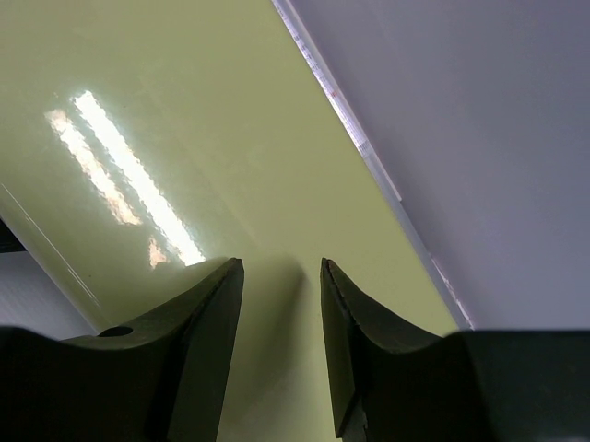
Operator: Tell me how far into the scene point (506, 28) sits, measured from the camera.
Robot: 27.8 cm.
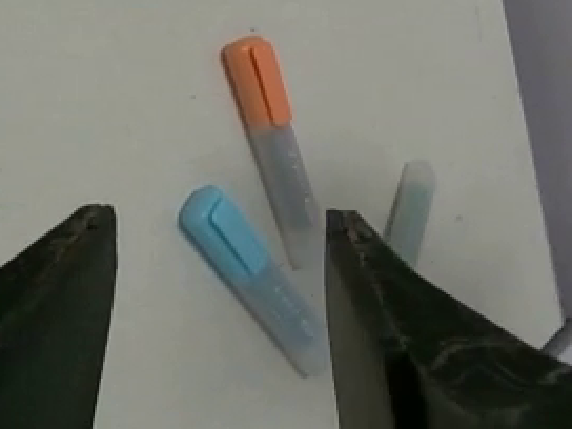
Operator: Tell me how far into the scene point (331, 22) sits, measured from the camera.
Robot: 46.8 cm.
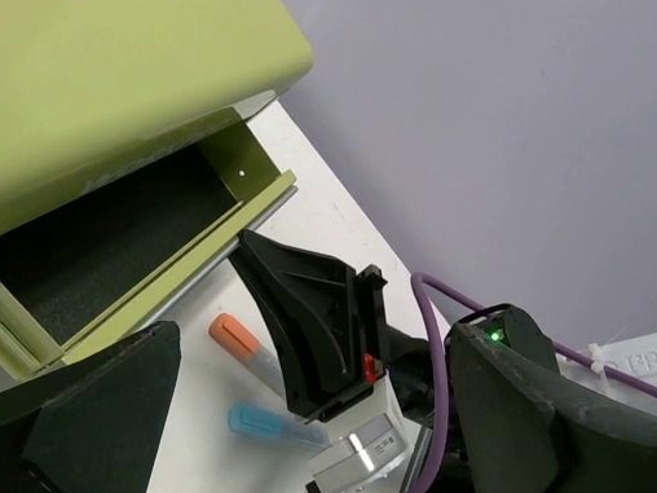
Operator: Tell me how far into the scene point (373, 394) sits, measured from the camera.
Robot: 30.0 cm.
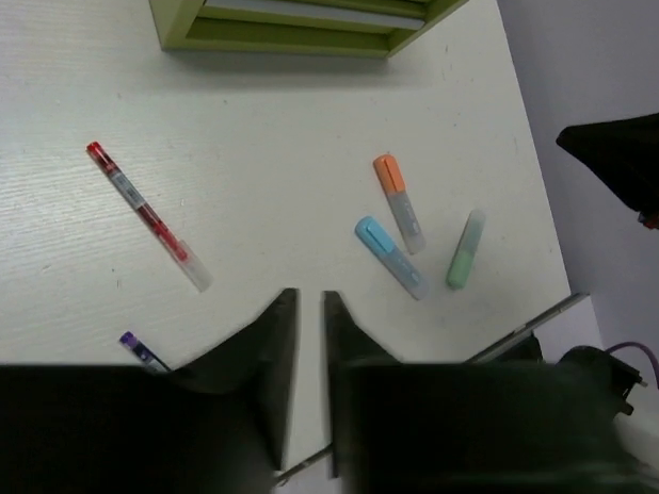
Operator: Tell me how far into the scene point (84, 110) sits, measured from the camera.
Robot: 32.0 cm.
